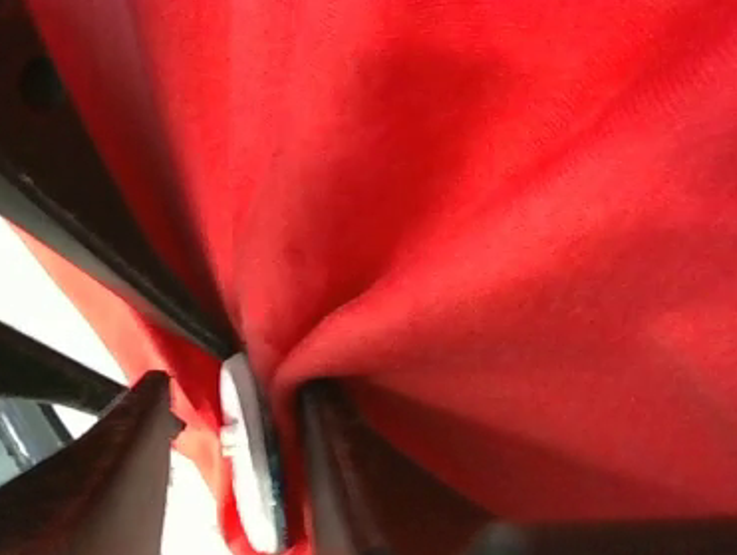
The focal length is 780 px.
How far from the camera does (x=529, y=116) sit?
0.321 feet

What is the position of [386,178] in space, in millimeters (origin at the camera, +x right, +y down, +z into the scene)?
(2, -14, 112)

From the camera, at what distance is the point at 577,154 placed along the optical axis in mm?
93

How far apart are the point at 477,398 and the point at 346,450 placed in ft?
0.09

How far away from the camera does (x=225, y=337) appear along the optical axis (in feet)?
0.50

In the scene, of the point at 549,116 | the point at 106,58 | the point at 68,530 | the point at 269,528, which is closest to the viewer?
the point at 68,530

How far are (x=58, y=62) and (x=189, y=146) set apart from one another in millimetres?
27

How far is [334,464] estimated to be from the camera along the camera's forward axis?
0.320 ft

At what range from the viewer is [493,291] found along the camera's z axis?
103 mm

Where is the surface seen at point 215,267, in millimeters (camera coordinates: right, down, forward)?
(-27, -2, 137)

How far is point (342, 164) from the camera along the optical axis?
0.374 ft

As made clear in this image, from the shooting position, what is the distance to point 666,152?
0.09 m

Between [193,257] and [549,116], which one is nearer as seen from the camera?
[549,116]

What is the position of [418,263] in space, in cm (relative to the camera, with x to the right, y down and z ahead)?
(0.7, -0.2, 11.2)

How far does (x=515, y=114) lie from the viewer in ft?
0.32

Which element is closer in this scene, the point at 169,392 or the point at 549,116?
the point at 549,116

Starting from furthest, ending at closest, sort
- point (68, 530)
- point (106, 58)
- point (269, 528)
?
point (269, 528)
point (106, 58)
point (68, 530)

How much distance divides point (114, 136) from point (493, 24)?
69 mm

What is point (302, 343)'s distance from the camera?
12.9 cm

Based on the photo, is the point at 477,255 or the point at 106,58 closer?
the point at 477,255

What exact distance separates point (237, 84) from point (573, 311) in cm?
6.1

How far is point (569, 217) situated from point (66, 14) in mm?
87
